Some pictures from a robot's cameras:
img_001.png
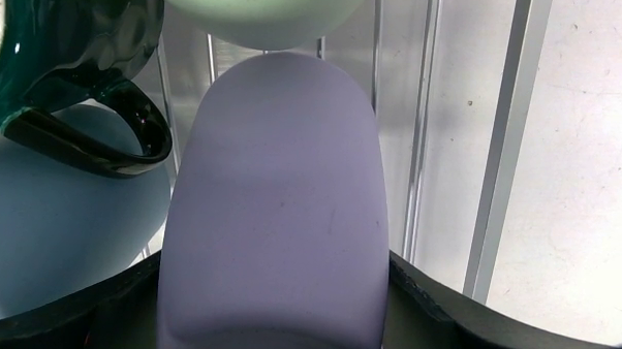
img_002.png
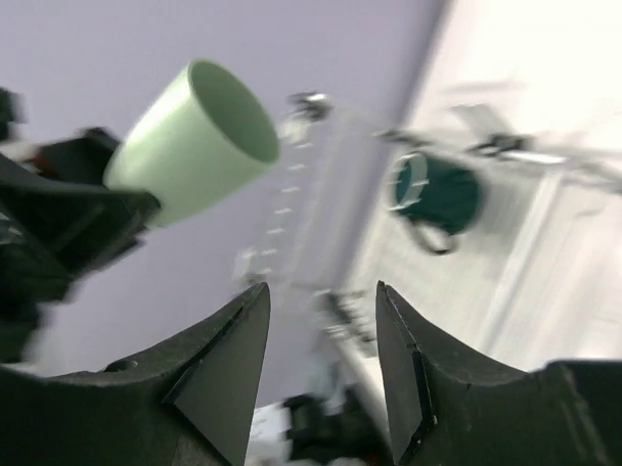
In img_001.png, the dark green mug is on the left.
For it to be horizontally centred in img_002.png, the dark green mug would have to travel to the left.
